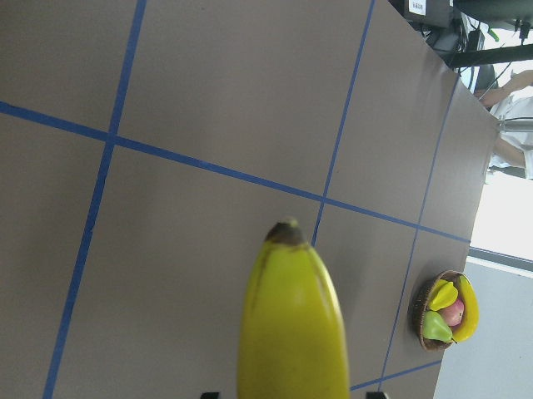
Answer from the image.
I'd like to know the width of the starfruit located at (445, 294). Tell me briefly.
=> Around 6.5 cm, I'd say.
the depth at the starfruit located at (445, 294)? Answer in a sentence.
=> Its depth is about 102.1 cm.
